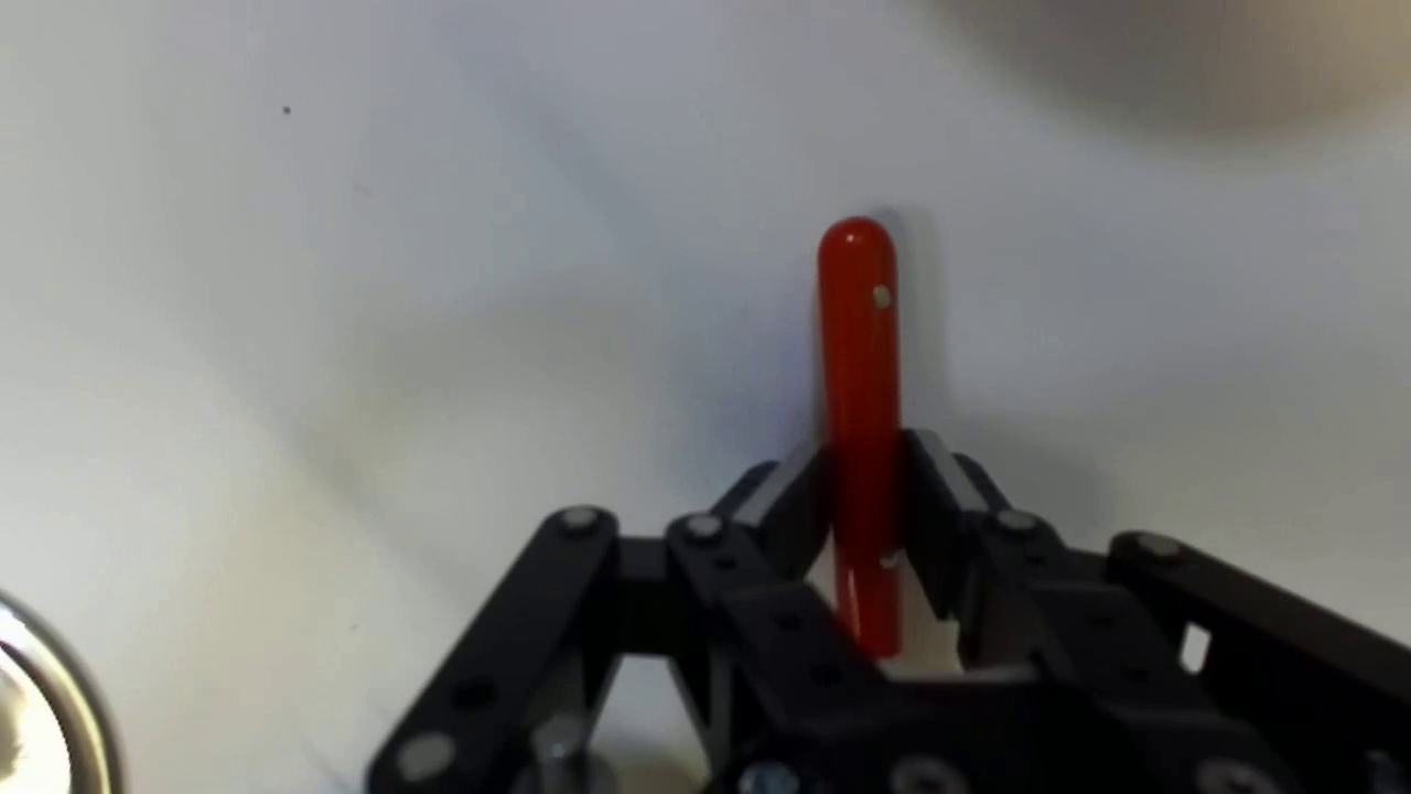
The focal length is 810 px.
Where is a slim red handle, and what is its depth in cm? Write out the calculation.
Location: (858, 319)
Opposite edges: (824, 438), (900, 437)
Size in pixels = sqrt((900 - 824)**2 + (438 - 437)**2) = 76 px
Physical size ~ 1.5 cm
Depth = focal length * physical size / size in pixels = 810 * 1.5 / 76 = 16.0 cm
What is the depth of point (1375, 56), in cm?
17.2
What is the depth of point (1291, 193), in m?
0.17
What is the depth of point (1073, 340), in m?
0.18
